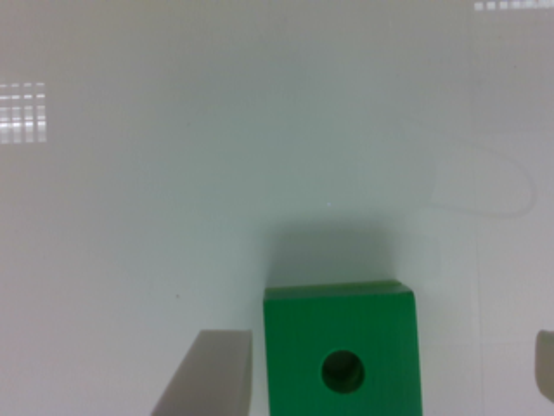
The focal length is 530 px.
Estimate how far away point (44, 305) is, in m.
0.237
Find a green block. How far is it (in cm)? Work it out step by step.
Location: (341, 342)
Edge pixels: (266, 356), (418, 347)
Size in pixels = √((418 - 266)² + (356 - 347)²) = 152 px
Actual size ≈ 5.9 cm
Depth = focal length · actual size / size in pixels = 530 · 5.9 / 152 = 20.6 cm
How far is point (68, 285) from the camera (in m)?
0.237
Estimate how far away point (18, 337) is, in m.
0.237
